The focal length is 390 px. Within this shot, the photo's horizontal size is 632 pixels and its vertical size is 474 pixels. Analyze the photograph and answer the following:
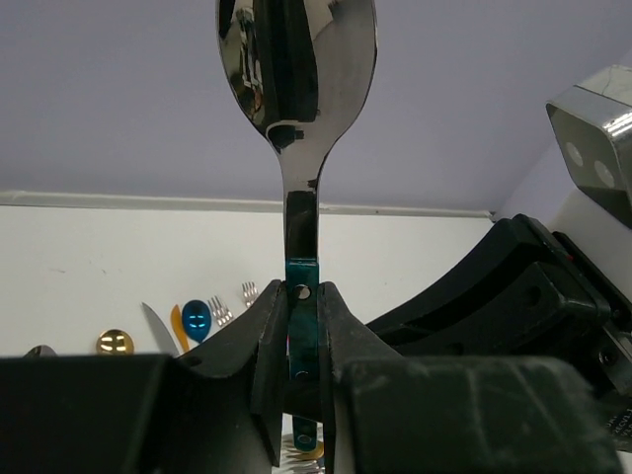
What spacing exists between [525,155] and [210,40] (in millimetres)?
797

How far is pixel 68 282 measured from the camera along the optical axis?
1.678ft

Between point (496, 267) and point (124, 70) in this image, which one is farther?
point (124, 70)

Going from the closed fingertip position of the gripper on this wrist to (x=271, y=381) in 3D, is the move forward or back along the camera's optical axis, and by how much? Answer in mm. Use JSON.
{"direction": "back", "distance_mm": 60}

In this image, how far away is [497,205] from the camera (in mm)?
1086

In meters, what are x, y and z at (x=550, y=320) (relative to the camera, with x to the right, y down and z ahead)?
(0.074, 0.025, 0.122)

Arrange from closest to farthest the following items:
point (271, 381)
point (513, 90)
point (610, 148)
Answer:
point (271, 381) → point (610, 148) → point (513, 90)

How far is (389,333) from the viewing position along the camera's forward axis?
165 millimetres

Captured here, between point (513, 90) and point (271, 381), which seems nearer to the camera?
point (271, 381)

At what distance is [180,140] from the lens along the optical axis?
0.637 metres

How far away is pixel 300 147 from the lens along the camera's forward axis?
13.1 centimetres

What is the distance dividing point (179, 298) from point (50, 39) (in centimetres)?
36.8

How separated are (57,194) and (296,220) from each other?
2.127ft

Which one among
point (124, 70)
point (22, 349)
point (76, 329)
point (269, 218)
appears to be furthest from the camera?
point (269, 218)

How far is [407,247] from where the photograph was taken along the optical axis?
823 mm

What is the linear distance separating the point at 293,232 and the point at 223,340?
0.190 feet

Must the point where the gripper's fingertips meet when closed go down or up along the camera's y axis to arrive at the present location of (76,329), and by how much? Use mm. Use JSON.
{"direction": "down", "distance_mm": 90}

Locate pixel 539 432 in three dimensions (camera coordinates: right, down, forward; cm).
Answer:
(1.7, 1.5, 3.0)

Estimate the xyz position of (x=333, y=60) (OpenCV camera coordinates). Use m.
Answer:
(0.004, -0.054, 0.114)

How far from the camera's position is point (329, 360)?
74mm

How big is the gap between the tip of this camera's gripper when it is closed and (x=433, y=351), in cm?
5.7

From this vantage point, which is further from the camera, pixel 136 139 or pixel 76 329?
pixel 136 139

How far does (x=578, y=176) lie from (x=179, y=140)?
1.986 ft

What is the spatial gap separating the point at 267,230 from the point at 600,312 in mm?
627

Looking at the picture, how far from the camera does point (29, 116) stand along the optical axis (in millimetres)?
535

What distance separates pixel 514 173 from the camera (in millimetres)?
1005

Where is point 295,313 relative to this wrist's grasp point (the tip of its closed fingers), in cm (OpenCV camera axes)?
(-0.3, 1.0, -0.6)
